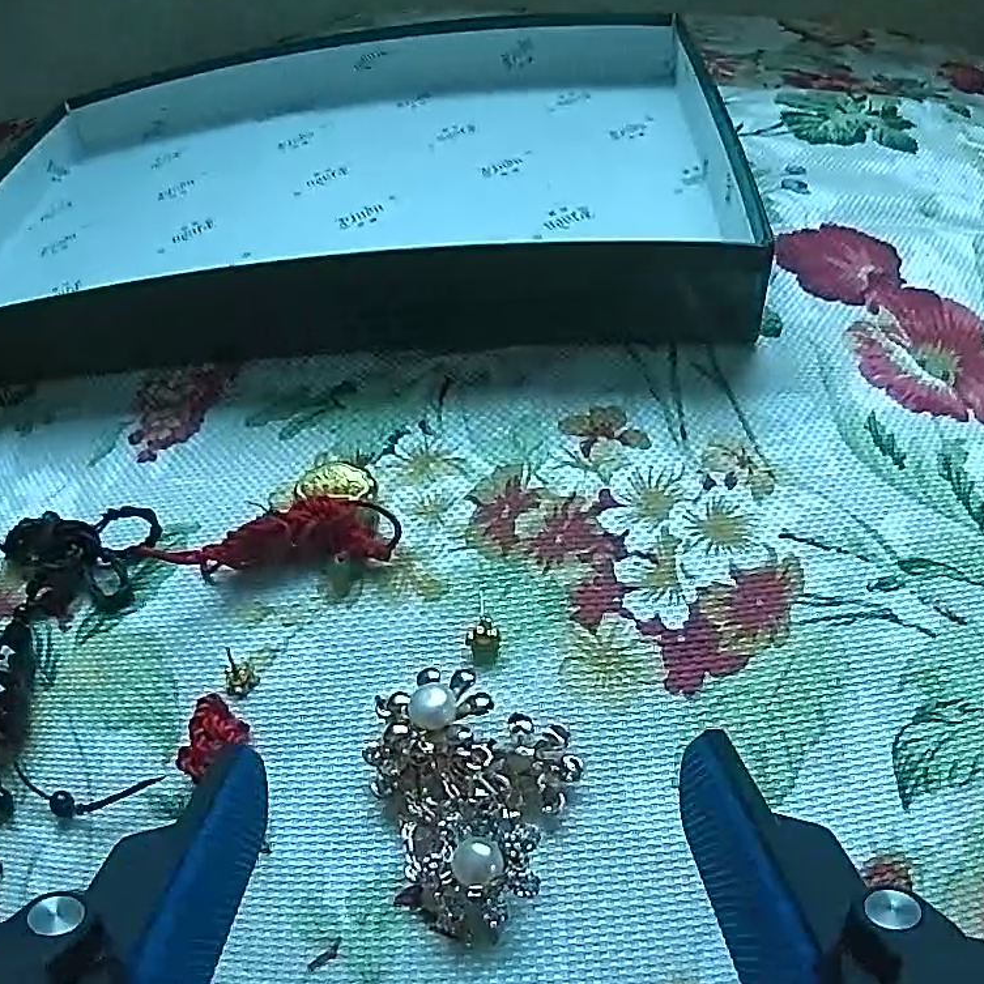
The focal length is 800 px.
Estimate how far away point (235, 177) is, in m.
0.320
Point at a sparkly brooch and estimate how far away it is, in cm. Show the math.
Location: (468, 801)
Opposite edges: (374, 772), (543, 833)
Size in the image = √((543 − 374)² + (833 − 772)²) = 180 px
Actual size ≈ 3.5 cm
Depth = focal length × actual size ÷ size in the image = 800 × 3.5 ÷ 180 = 15.6 cm
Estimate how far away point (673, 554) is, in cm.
18.2
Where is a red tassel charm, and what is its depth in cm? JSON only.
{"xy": [316, 531], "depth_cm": 18.7}
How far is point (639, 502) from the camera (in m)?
0.192
